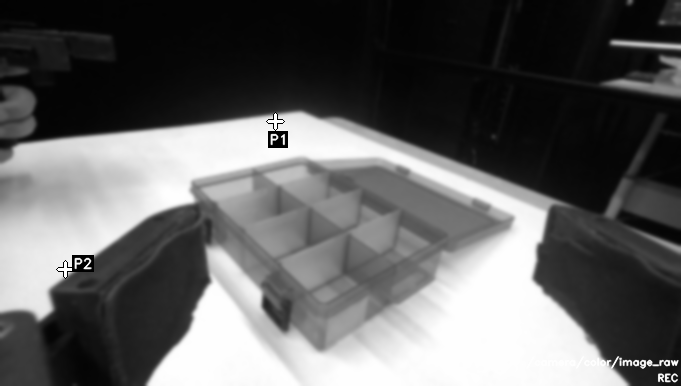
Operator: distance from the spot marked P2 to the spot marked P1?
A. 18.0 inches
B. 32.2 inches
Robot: A. 18.0 inches
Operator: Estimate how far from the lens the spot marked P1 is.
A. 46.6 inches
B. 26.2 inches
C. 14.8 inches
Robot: B. 26.2 inches
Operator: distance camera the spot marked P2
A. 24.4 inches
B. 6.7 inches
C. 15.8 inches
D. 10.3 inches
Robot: D. 10.3 inches
